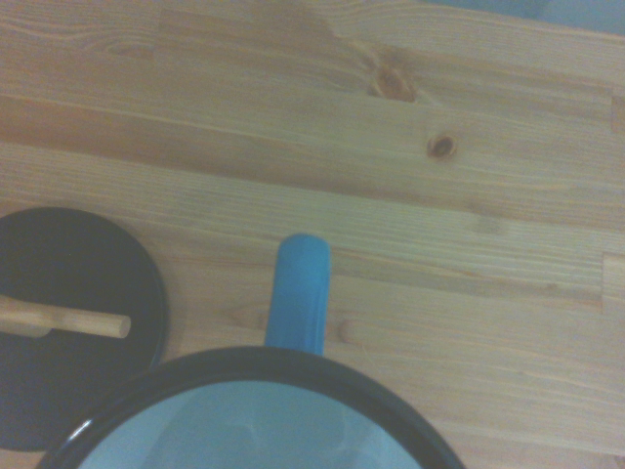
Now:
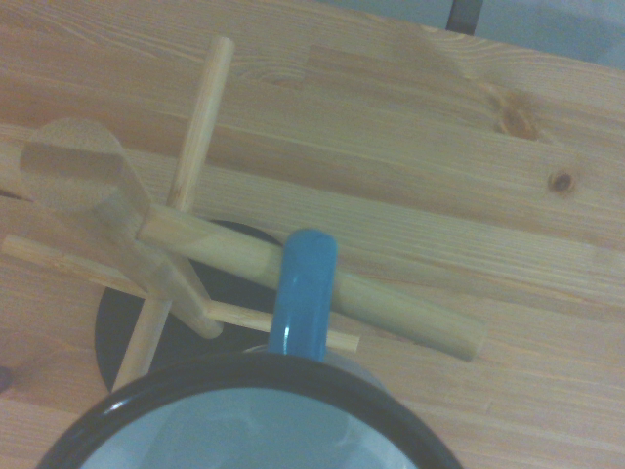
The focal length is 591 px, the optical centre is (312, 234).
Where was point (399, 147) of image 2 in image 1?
[262, 117]
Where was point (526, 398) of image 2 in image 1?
[400, 384]
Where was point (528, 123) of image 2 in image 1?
[405, 83]
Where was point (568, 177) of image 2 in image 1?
[449, 140]
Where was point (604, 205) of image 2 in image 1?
[489, 169]
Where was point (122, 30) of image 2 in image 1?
out of view
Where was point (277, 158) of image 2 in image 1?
[125, 137]
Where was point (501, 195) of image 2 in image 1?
[375, 165]
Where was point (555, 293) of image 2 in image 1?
[432, 268]
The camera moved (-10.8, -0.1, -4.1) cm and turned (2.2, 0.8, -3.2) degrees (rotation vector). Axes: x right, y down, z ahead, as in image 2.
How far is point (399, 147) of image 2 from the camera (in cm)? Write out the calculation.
Match in image 1: (262, 117)
Lens distortion: small
With the camera's turn undone = (262, 117) rotated by (-2.2, -0.8, 3.2) degrees = (260, 137)
Shift in x = 260 - 399 = -139 px
Pixels from centre = 260 - 312 = -52 px
Depth = (focal length × move right - pixels from centre × move ahead) / shift = (591 × (-10.8) - (-52) × (-4.1)) / (-139) = (-6382.8 - 213.2) / (-139) = -6596 / (-139) = 47.5 cm
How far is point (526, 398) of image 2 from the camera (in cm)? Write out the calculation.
Match in image 1: (400, 384)
Lens distortion: small
With the camera's turn undone = (400, 384) rotated by (-2.2, -0.8, 3.2) degrees = (383, 413)
Shift in x = 383 - 526 = -143 px
Pixels from centre = 383 - 312 = 71 px
Depth = (focal length × move right - pixels from centre × move ahead) / shift = (591 × (-10.8) - 71 × (-4.1)) / (-143) = (-6382.8 - (-291.1)) / (-143) = -6091.7 / (-143) = 42.6 cm
